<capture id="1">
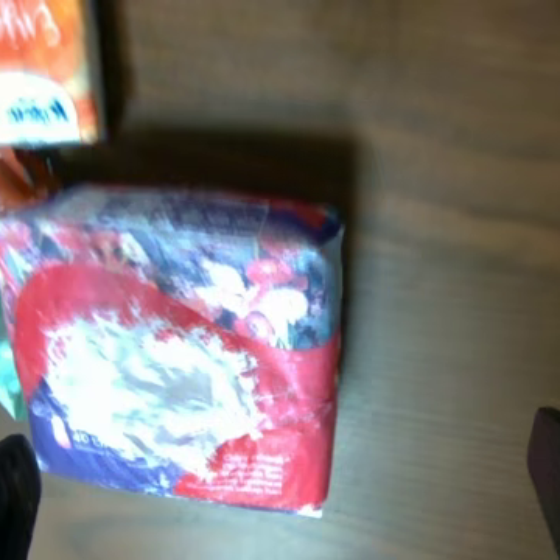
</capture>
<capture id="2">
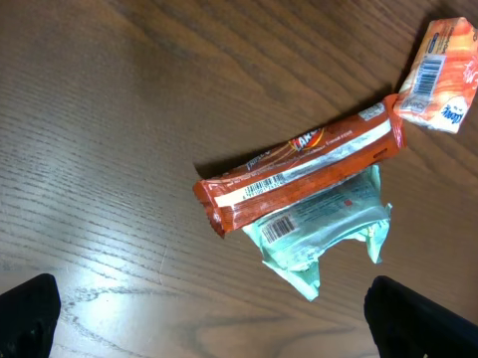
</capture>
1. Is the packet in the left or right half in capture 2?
Right.
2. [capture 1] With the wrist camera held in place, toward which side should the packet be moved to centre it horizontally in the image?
Right.
